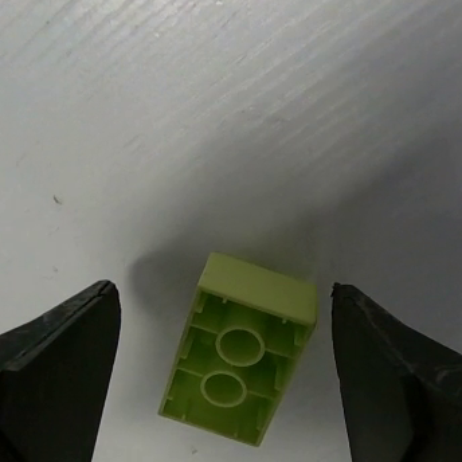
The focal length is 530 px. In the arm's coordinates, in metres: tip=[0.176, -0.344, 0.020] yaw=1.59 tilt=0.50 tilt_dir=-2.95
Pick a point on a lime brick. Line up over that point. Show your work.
Lime brick: at (237, 353)
Where the gripper would land: (223, 295)
Gap right in the image ≈ 0.005 m
Gap up in the image ≈ -0.012 m
Image right, in the arm's axes = (cos(yaw), sin(yaw)) = (cos(1.59), sin(1.59)) = (-0.019, 1.000)
Image up, in the arm's axes = (-sin(yaw), cos(yaw)) = (-1.000, -0.019)
Move = gap right · image right + gap up · image up = 0.005 · (-0.019, 1.000) + (-0.012) · (-1.000, -0.019) = (0.012, 0.005) m
New position = tip + move = (0.176, -0.344) + (0.012, 0.005) = (0.188, -0.339) m
Distance to move = √(0.012² + 0.005²) = 0.013 m
Lined up before moving (within 0.02 m)? 0.013 < 0.02, so yes
